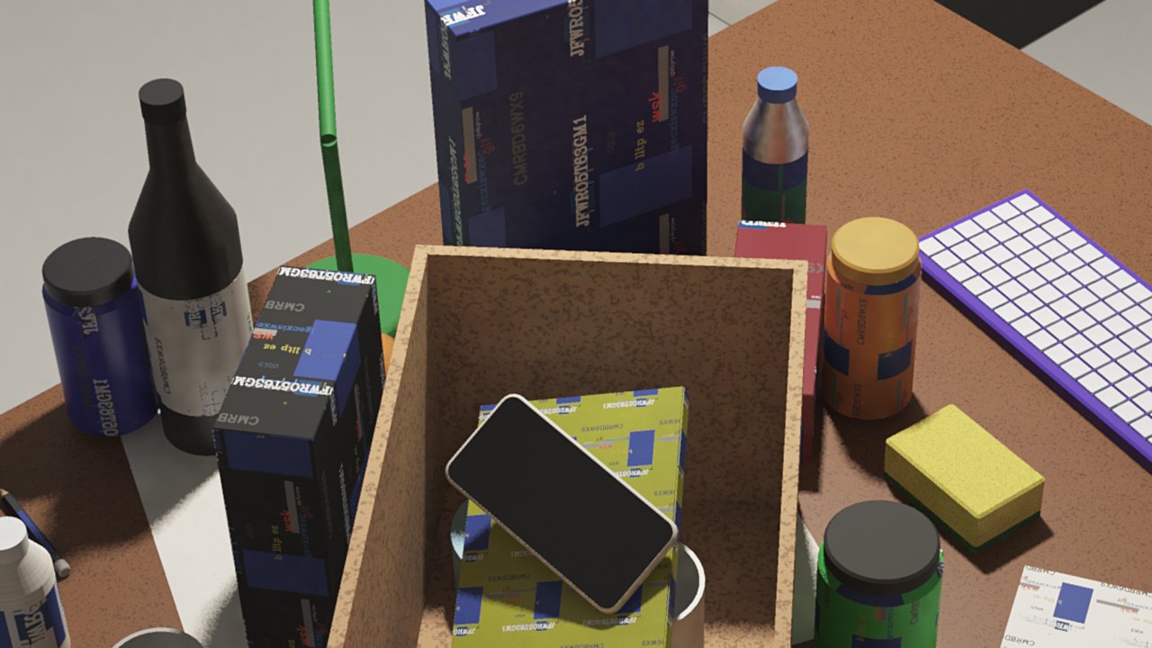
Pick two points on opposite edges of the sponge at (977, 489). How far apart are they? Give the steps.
Physical size ≈ 10.6 cm
Edges: (906, 429), (1021, 527)
Size in the image = √((1021 − 906)² + (527 − 429)²) = 151 px
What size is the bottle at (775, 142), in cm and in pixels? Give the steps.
Physical size ≈ 12.7 cm
Edges: (773, 222), (777, 66)
Size in the image = √((777 − 773)² + (222 − 66)²) = 156 px
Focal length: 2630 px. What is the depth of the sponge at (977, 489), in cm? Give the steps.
Distance = focal length × physical size / size in the image = 2630 × 10.6 / 151 = 184.6 cm
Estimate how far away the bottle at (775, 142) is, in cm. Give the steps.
Distance = focal length × physical size / size in the image = 2630 × 12.7 / 156 = 214.1 cm
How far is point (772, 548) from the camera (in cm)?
183.4
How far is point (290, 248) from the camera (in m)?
3.167
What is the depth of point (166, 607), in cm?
181.2
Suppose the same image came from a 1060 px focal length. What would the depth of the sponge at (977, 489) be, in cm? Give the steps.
Distance = focal length × physical size / size in the image = 1060 × 10.6 / 151 = 74.4 cm
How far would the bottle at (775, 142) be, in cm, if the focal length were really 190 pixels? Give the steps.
Distance = focal length × physical size / size in the image = 190 × 12.7 / 156 = 15.5 cm
